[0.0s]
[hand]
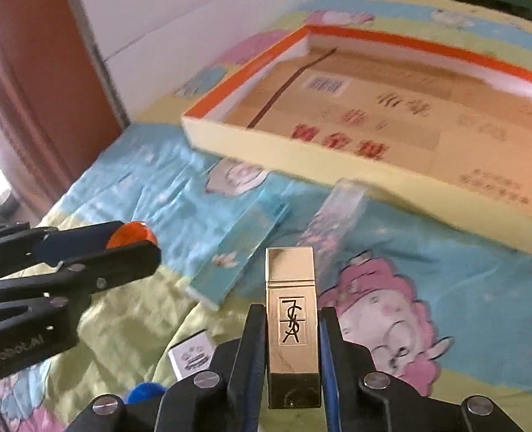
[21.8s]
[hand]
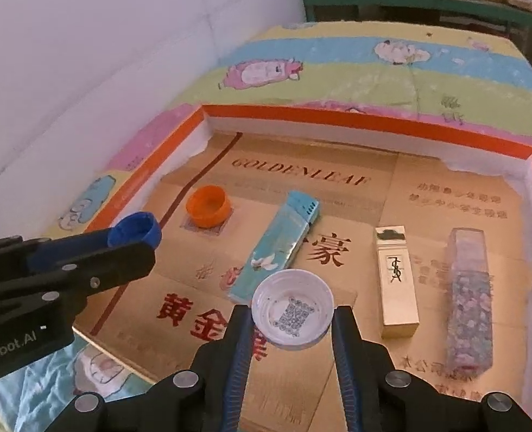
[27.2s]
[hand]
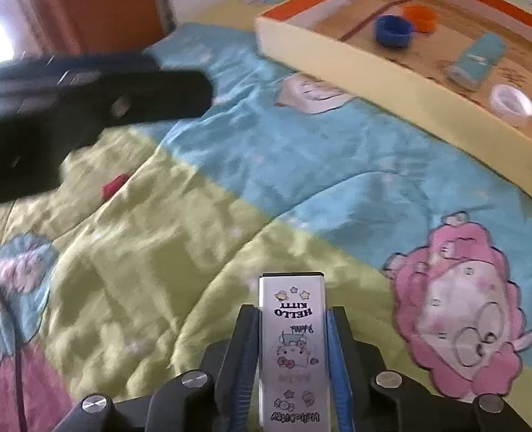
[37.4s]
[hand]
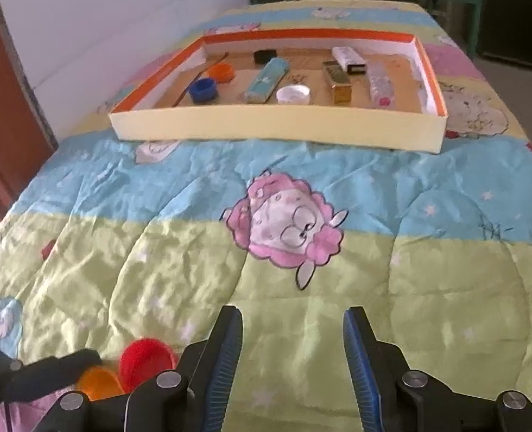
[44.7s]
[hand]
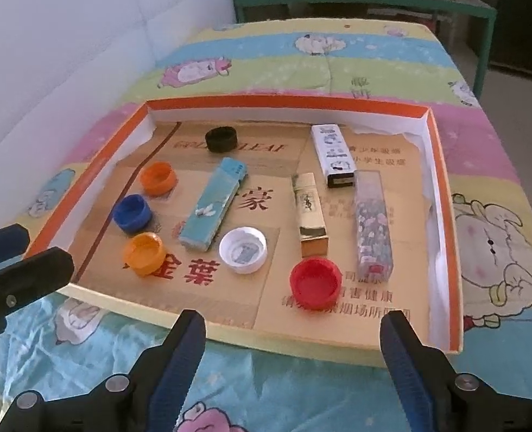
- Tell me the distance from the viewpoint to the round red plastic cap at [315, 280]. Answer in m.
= 0.198
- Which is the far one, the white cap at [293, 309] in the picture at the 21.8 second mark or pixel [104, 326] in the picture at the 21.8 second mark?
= pixel [104, 326] in the picture at the 21.8 second mark
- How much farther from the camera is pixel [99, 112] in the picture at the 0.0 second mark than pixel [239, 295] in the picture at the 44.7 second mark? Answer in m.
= 0.100
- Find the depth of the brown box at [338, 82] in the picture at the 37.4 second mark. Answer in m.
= 0.289
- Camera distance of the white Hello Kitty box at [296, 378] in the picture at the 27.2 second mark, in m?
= 0.106
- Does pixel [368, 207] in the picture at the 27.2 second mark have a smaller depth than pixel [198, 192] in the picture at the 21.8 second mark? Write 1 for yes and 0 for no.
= 1
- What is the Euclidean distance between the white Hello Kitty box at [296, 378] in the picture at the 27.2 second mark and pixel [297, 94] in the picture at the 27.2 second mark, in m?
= 0.158
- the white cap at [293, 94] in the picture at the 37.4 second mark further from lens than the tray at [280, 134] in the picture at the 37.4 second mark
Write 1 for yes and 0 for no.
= 1
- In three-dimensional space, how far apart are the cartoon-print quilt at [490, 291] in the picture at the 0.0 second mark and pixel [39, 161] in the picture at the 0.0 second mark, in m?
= 0.406
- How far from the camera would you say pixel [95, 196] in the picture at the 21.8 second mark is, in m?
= 0.306
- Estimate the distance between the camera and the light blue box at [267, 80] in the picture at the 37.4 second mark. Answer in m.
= 0.322
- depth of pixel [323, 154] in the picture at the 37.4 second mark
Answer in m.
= 0.242
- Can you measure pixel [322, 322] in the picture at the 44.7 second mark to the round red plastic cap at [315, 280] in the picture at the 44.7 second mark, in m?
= 0.026
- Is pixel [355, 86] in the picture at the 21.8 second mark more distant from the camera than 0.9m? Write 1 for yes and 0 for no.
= 0
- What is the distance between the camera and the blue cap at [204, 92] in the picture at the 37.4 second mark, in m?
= 0.327
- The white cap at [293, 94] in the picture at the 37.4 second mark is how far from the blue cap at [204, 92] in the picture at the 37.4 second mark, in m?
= 0.093
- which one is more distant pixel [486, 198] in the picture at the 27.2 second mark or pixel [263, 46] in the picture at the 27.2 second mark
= pixel [263, 46] in the picture at the 27.2 second mark
